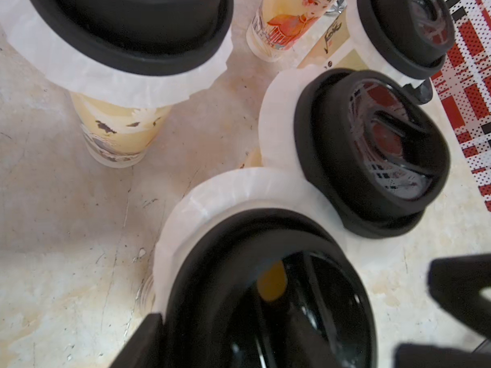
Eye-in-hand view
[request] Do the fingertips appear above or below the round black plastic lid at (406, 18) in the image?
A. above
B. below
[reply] B
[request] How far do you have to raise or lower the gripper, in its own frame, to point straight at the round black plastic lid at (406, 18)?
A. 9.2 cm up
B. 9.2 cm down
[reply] A
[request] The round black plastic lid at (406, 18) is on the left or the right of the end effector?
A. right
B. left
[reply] A
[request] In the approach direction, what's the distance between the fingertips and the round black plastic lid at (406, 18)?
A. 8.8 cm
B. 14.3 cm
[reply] B
